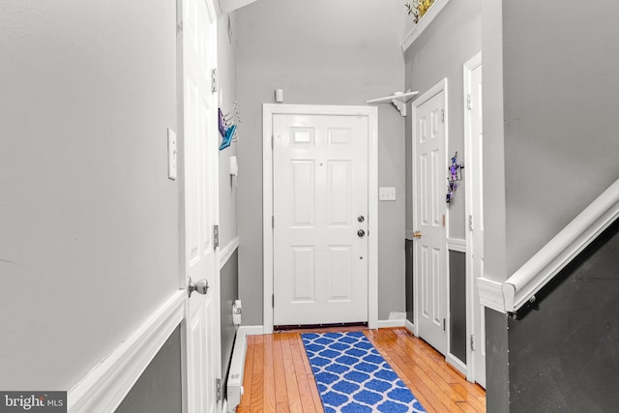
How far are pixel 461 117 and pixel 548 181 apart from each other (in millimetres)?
1524

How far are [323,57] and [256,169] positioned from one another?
1.26m

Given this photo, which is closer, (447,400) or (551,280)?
(551,280)

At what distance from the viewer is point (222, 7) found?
223 centimetres

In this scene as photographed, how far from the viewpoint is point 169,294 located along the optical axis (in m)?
1.00

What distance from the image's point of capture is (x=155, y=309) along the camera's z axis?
33.4 inches

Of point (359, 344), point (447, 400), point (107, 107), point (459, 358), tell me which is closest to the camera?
point (107, 107)

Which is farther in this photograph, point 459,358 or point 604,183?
point 459,358

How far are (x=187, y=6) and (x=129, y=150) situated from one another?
0.81m

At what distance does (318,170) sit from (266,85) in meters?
0.94

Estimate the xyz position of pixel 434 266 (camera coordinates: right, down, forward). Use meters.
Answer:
(1.01, 0.48, 3.09)

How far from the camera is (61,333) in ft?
1.44

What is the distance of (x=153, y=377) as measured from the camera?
819 mm

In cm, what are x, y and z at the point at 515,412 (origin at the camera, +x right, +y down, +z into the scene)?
(65, 65, 121)

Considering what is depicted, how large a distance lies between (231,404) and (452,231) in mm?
1853

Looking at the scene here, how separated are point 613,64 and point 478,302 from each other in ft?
5.31

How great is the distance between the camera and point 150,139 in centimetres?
83

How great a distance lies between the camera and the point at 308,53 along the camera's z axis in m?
3.67

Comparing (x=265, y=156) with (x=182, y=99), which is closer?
(x=182, y=99)

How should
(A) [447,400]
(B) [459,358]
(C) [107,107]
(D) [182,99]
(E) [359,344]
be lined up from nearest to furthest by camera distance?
(C) [107,107]
(D) [182,99]
(A) [447,400]
(B) [459,358]
(E) [359,344]

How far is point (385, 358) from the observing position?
9.64ft

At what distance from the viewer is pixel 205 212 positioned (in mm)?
1631

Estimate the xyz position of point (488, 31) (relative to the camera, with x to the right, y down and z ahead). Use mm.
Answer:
(611, -596, 1309)
